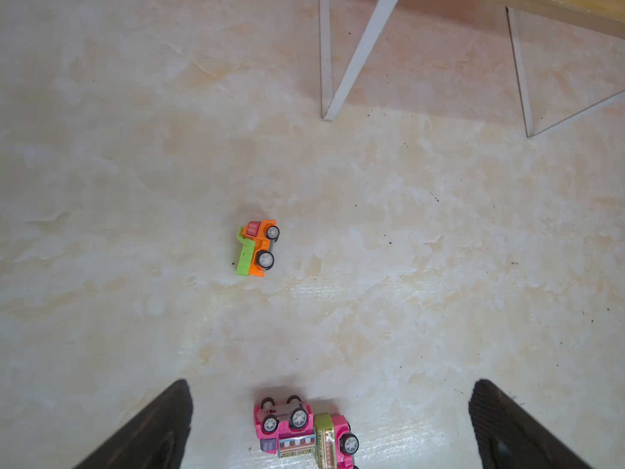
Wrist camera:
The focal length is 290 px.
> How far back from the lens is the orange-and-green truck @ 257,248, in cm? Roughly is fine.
25 cm
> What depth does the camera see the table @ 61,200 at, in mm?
246 mm
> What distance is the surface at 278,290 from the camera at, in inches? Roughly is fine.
11 in
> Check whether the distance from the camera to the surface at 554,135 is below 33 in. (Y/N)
Y
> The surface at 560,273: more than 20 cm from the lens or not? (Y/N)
Y
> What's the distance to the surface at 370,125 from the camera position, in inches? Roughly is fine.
12 in
